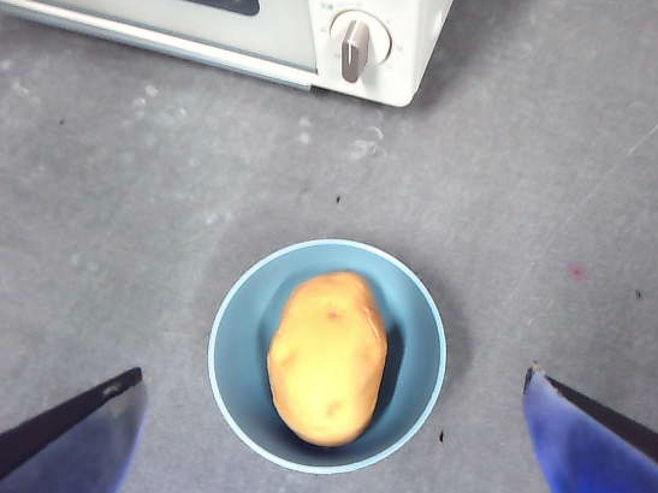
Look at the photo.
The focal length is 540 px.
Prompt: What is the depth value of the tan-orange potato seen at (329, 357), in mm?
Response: 264 mm

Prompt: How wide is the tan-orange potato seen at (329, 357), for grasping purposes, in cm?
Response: 5.8 cm

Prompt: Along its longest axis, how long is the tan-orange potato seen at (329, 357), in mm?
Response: 89 mm

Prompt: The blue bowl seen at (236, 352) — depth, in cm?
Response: 27.8 cm

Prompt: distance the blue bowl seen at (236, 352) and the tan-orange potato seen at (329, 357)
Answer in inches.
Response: 2.0 in

